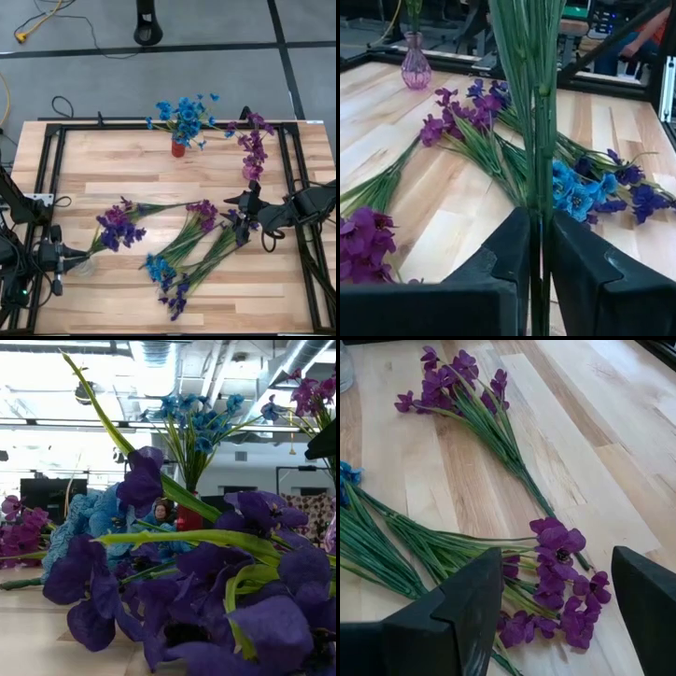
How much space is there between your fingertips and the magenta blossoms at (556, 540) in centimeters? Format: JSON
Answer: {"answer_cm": 8.5}
